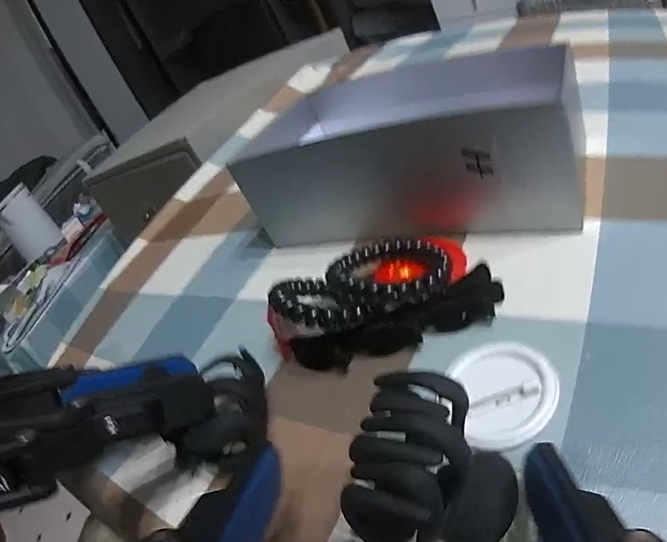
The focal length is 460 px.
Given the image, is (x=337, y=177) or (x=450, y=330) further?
(x=337, y=177)

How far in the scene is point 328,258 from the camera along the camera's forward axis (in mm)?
254

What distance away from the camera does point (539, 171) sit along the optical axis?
173 millimetres

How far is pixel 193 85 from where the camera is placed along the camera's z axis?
7.879ft

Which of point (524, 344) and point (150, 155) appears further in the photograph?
point (150, 155)

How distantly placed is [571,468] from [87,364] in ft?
1.04

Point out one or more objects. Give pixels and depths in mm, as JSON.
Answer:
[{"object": "white round badge", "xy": [504, 399], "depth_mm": 140}]

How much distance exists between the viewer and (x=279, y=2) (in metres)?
1.82

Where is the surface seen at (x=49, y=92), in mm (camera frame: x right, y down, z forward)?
(-2151, -1375, 2750)

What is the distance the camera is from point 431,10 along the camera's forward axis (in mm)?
1761

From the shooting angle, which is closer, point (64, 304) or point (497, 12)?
point (64, 304)

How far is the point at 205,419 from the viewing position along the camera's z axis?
15.5 centimetres

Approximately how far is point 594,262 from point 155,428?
0.589ft

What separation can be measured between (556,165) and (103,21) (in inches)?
119.43

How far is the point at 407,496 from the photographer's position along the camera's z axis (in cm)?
9.1

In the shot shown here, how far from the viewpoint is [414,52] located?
549mm

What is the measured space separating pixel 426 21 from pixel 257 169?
1.90m

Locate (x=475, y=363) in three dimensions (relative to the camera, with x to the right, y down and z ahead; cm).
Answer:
(5.1, 3.3, 15.6)
